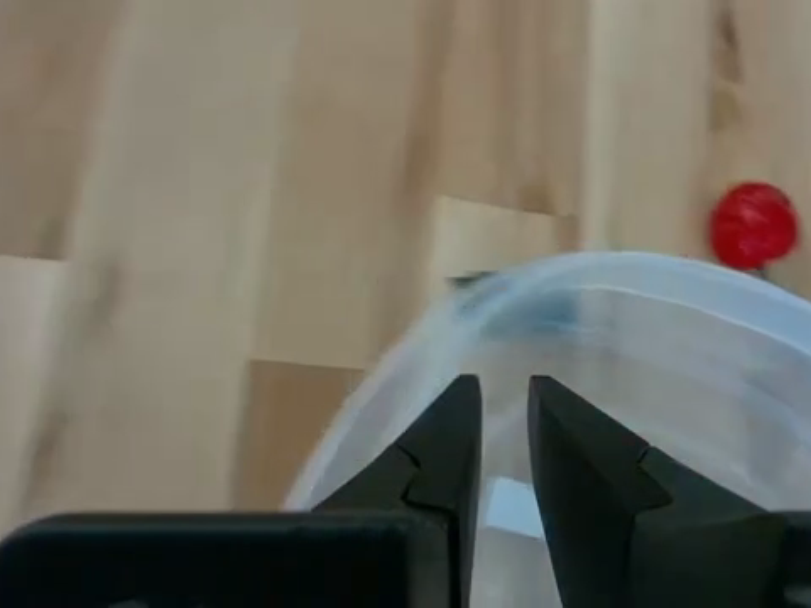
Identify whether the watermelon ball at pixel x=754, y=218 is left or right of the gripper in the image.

right

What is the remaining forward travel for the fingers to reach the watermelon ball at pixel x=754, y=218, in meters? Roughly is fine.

about 0.07 m

